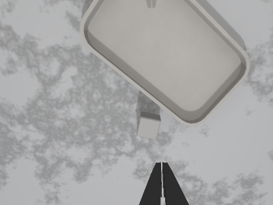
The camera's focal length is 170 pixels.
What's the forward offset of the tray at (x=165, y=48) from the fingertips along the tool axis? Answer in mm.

109

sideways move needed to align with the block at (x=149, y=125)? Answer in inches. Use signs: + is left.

0.5

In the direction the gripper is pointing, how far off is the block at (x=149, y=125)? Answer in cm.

8.5

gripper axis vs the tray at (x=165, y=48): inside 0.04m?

no

